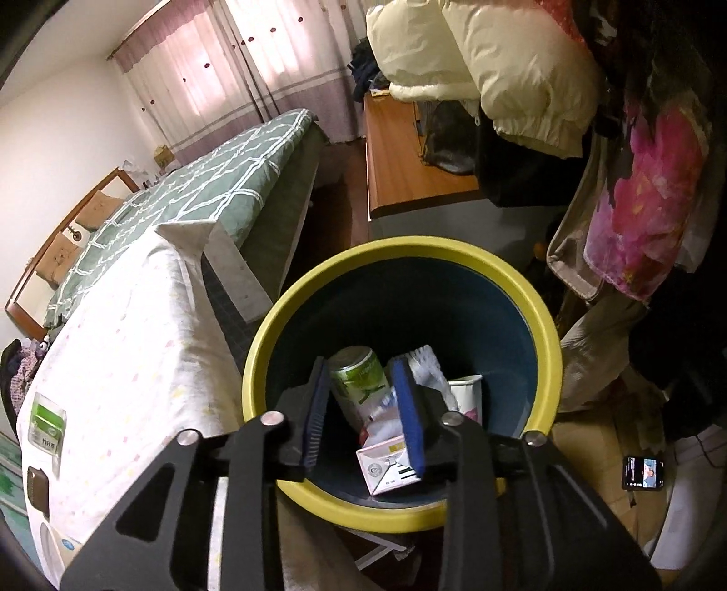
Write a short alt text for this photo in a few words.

Robot gripper over items in a bedroom

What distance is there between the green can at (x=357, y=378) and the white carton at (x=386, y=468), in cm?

10cm

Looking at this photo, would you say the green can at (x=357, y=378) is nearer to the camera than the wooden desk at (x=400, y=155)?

yes

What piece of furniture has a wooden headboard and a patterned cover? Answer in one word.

Bed

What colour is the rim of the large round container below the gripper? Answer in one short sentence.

The rim is yellow.

